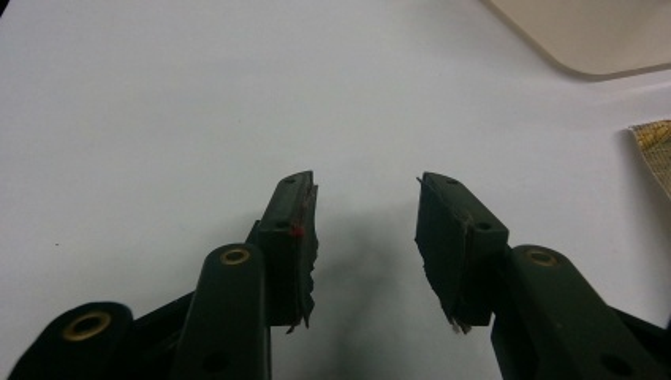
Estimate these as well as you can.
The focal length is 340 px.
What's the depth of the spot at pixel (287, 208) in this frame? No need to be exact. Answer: 8 centimetres.
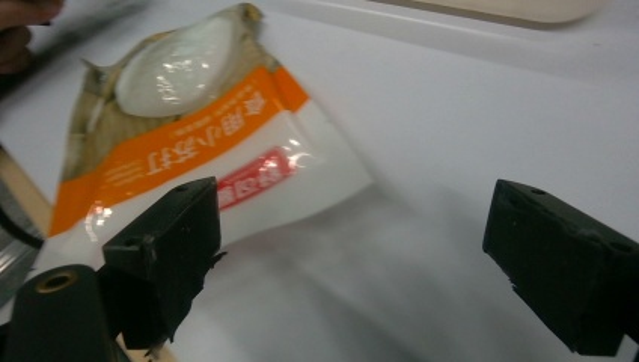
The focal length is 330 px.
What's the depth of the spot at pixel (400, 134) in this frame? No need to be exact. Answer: 16 centimetres.
